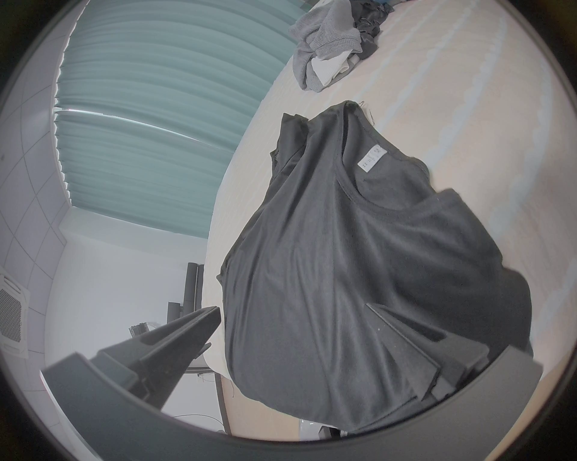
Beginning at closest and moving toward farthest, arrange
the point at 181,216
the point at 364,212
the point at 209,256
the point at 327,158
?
the point at 364,212 < the point at 327,158 < the point at 209,256 < the point at 181,216

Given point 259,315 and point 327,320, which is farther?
point 259,315

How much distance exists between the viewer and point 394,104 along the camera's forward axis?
13.2 centimetres

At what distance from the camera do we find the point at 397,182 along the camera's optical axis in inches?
4.77

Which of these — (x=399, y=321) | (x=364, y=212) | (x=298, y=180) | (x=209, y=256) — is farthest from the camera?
(x=209, y=256)

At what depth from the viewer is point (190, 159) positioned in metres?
1.405

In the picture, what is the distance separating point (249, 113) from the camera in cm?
118.8

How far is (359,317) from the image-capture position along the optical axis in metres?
0.124

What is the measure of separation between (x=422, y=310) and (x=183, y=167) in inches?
78.87

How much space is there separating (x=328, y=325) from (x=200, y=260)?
2.610 metres

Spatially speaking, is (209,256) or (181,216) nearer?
(209,256)

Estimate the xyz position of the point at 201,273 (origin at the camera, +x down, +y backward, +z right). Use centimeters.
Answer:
(66.1, -214.6, -131.6)

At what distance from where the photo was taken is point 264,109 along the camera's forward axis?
75.4 centimetres

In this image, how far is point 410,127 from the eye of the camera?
116mm

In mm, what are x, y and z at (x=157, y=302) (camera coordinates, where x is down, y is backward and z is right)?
(994, -1646, -1799)

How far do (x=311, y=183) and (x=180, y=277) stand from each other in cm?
253.3

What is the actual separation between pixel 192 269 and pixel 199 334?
252.0cm

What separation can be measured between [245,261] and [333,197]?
27.0 cm

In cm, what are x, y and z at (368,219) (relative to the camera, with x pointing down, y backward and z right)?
(-1.0, -14.1, 7.9)

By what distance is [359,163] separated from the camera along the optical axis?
15.9 centimetres

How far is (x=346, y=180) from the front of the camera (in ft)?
0.548

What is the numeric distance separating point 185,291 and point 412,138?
100.50 inches

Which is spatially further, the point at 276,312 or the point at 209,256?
the point at 209,256
